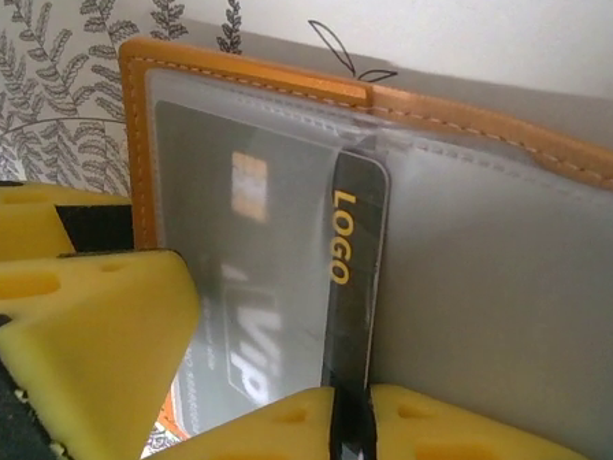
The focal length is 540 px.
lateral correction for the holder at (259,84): left
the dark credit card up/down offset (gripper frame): up by 1.2 in
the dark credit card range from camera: 3.3 in
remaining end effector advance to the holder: 0.9 in
